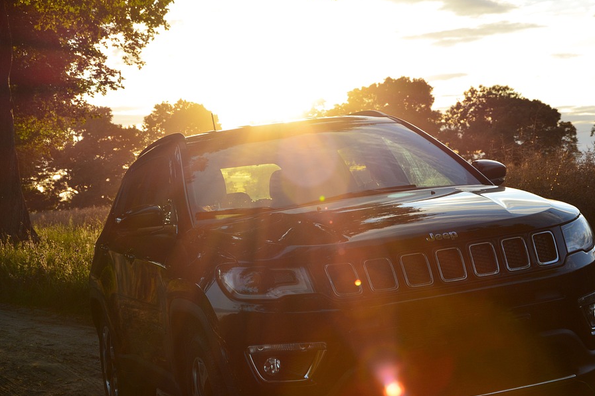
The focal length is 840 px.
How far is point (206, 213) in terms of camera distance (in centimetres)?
478

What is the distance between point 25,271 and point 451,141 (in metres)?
61.1

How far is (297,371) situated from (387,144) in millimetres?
2685

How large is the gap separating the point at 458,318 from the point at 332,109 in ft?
230

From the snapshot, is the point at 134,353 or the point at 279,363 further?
the point at 134,353

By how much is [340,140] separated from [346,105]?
246ft

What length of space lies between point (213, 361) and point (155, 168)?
2.19m

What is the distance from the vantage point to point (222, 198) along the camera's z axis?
4976mm

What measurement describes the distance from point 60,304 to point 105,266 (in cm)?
645

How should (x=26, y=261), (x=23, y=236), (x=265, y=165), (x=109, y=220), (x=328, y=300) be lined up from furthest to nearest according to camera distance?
(x=23, y=236) > (x=26, y=261) > (x=109, y=220) > (x=265, y=165) > (x=328, y=300)

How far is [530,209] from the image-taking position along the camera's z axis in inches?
162

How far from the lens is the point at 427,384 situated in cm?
349

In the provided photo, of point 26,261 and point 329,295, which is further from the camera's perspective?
point 26,261

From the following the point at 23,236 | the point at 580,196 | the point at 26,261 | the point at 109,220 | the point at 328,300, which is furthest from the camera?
the point at 23,236

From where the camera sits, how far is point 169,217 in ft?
16.1

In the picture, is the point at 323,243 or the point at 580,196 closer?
the point at 323,243

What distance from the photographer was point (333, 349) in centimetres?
346

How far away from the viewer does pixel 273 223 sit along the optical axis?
4138 millimetres

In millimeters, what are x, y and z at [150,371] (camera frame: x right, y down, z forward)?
(-900, 1061, 5139)

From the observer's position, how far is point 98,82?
105ft

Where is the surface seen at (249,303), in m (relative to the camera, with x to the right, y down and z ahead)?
(-0.21, 0.46, 3.63)

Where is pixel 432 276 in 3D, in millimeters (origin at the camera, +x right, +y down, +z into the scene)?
(583, 341, 3597)

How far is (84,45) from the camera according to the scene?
29709 millimetres
